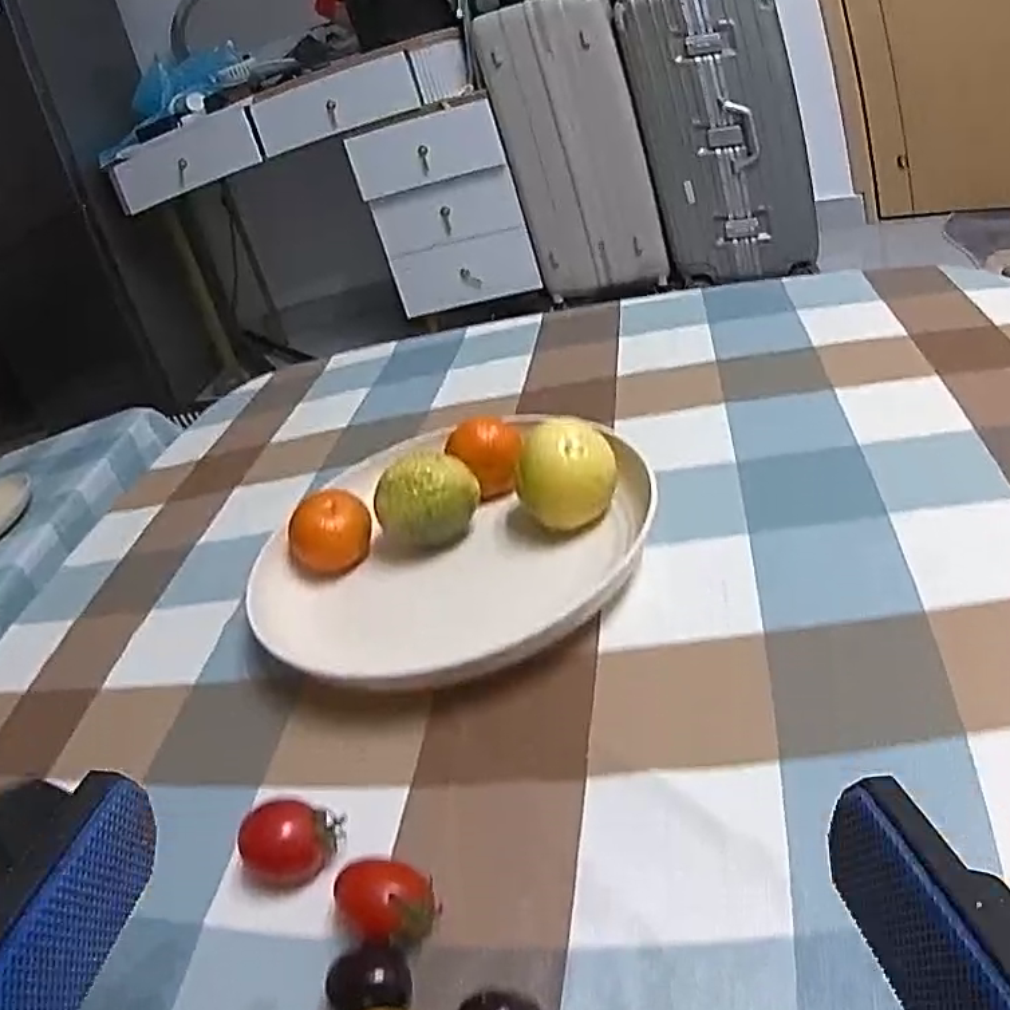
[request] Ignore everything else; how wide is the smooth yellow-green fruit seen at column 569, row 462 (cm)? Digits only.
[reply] 4.5
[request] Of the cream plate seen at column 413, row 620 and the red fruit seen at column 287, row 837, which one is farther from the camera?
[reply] cream plate
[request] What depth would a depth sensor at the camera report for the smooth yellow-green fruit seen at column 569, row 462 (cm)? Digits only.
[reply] 36.4
